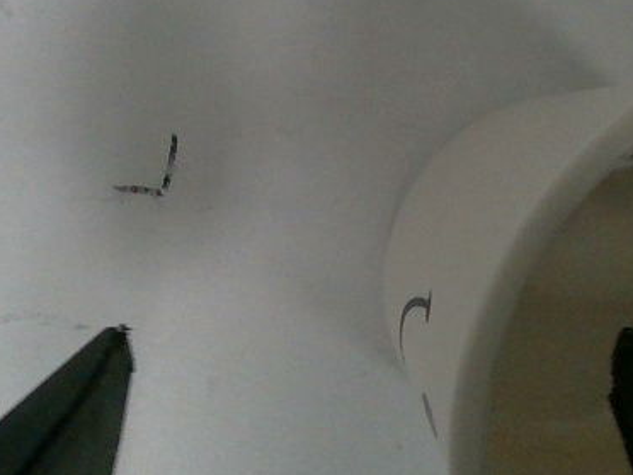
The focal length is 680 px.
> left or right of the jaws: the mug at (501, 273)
Right
